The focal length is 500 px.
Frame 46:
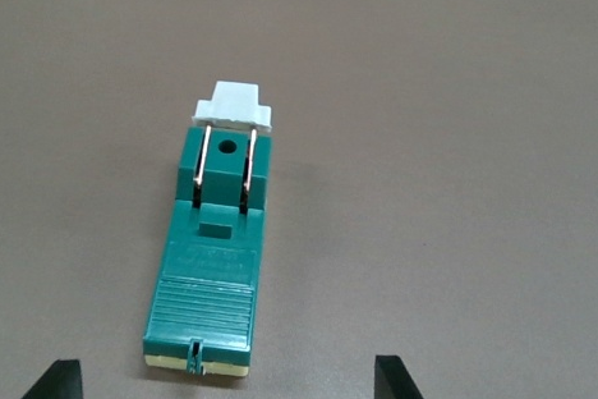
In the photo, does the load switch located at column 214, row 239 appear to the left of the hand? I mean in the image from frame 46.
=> yes
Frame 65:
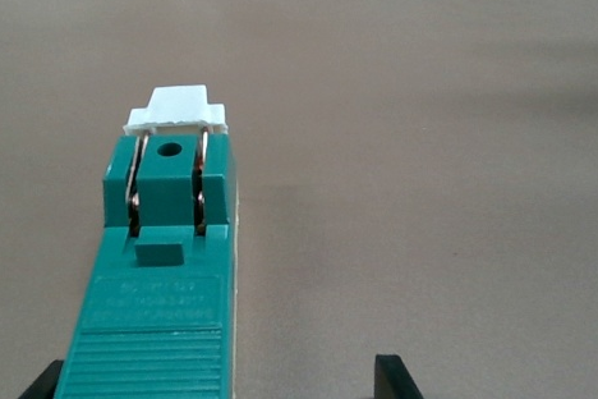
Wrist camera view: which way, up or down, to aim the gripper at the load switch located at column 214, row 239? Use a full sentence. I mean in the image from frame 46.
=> Going by the hand-eye camera, the hand must shift toward the load switch located at column 214, row 239 up.
